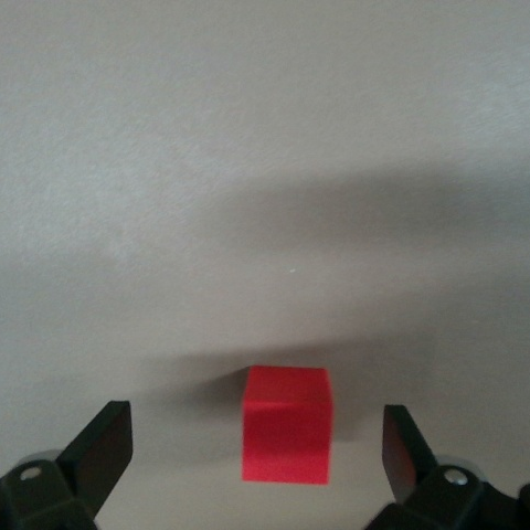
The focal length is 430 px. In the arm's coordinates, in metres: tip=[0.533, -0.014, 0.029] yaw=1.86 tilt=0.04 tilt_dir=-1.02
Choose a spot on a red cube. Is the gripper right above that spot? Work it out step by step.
Red cube: pixel (287, 425)
Going straight down, the gripper lands at: (258, 431)
Offset right in the picture ≈ 0.011 m
Offset up in the picture ≈ 0.005 m
Picture right, in the arm's axes = (cos(yaw), sin(yaw)) = (cos(1.86), sin(1.86)) = (-0.285, 0.958)
Picture up, in the arm's axes = (-sin(yaw), cos(yaw)) = (-0.958, -0.285)
Move = offset right · picture right + offset up · picture up = 0.011 · (-0.285, 0.958) + 0.005 · (-0.958, -0.285) = (-0.008, 0.009) m
New position = tip + move = (0.533, -0.014) + (-0.008, 0.009) = (0.525, -0.005) m
Distance to move = √((-0.008)² + 0.009²) = 0.012 m
Lined up (within 0.02 m)? 0.012 < 0.02, so yes
